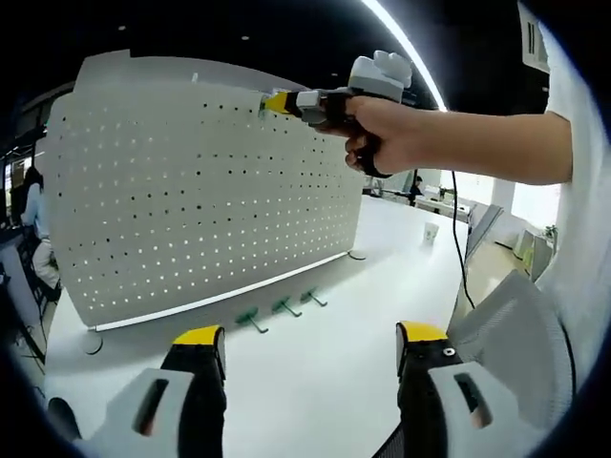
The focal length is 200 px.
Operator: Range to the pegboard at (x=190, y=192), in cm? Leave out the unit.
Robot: 25.4
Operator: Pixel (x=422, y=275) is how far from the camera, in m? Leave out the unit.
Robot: 0.511
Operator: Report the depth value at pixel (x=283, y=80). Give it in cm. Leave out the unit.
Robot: 268.7
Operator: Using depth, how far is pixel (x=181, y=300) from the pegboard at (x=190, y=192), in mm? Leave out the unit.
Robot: 184
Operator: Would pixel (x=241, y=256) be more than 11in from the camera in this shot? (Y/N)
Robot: Y.
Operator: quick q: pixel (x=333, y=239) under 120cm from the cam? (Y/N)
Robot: Y.
